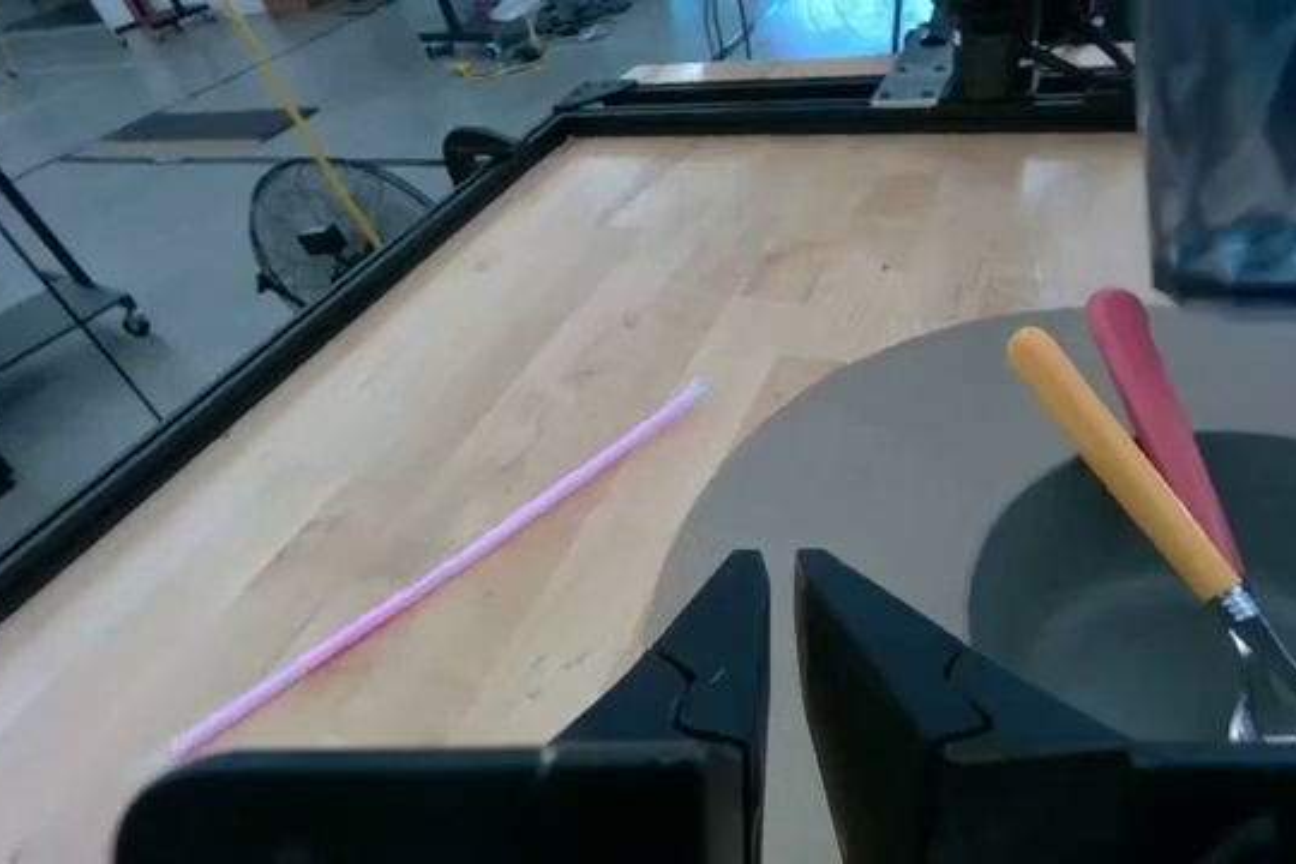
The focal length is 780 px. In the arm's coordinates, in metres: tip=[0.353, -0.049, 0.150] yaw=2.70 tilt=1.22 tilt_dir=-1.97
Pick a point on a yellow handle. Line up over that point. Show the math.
Yellow handle: pixel (1095, 433)
Going straight down, the gripper lands: below the image
Offset right in the image ≈ 0.099 m
Offset up in the image ≈ 0.107 m
Image right, in the arm's axes = (cos(yaw), sin(yaw)) = (cos(2.70), sin(2.70)) = (-0.904, 0.427)
Image up, in the arm's axes = (-sin(yaw), cos(yaw)) = (-0.427, -0.904)
Move = offset right * image right + offset up * image up = 0.099 * (-0.904, 0.427) + 0.107 * (-0.427, -0.904) = (-0.135, -0.054) m
New position = tip + move = (0.353, -0.049) + (-0.135, -0.054) = (0.218, -0.103) m
Length of the move = sqrt((-0.135)^2 + (-0.054)^2) = 0.145 m
Lined up before the move (within 0.02 m)? 0.145 >= 0.02, so no
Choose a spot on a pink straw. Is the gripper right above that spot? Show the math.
Pink straw: pixel (675, 409)
Going straight down, the gripper lands: below the image
Offset right in the image ≈ -0.041 m
Offset up in the image ≈ 0.238 m
Image right, in the arm's axes = (cos(yaw), sin(yaw)) = (cos(2.70), sin(2.70)) = (-0.904, 0.427)
Image up, in the arm's axes = (-sin(yaw), cos(yaw)) = (-0.427, -0.904)
Move = offset right * image right + offset up * image up = -0.041 * (-0.904, 0.427) + 0.238 * (-0.427, -0.904) = (-0.065, -0.233) m
New position = tip + move = (0.353, -0.049) + (-0.065, -0.233) = (0.288, -0.282) m
Length of the move = sqrt((-0.065)^2 + (-0.233)^2) = 0.242 m
Lined up (within 0.02 m)? 0.242 >= 0.02, so no
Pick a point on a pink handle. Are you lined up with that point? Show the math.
Pink handle: pixel (1117, 315)
Going straight down, the gripper lands: below the image
Offset right in the image ≈ 0.118 m
Offset up in the image ≈ 0.145 m
Image right, in the arm's axes = (cos(yaw), sin(yaw)) = (cos(2.70), sin(2.70)) = (-0.904, 0.427)
Image up, in the arm's axes = (-sin(yaw), cos(yaw)) = (-0.427, -0.904)
Move = offset right * image right + offset up * image up = 0.118 * (-0.904, 0.427) + 0.145 * (-0.427, -0.904) = (-0.169, -0.081) m
New position = tip + move = (0.353, -0.049) + (-0.169, -0.081) = (0.184, -0.130) m
Length of the move = sqrt((-0.169)^2 + (-0.081)^2) = 0.187 m
Lined up (within 0.02 m)? 0.187 >= 0.02, so no
